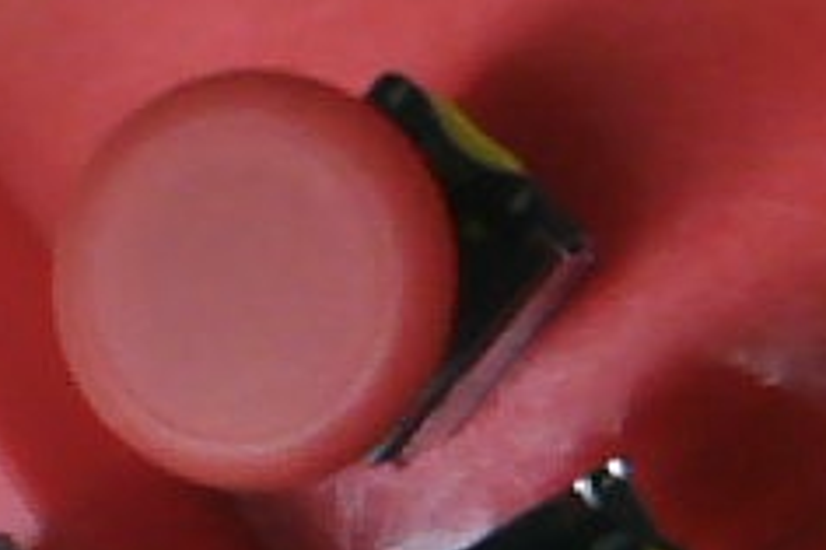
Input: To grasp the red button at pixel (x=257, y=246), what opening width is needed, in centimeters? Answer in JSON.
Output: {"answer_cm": 3.8}
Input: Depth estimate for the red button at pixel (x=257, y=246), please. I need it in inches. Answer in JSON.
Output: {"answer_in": 6.1}
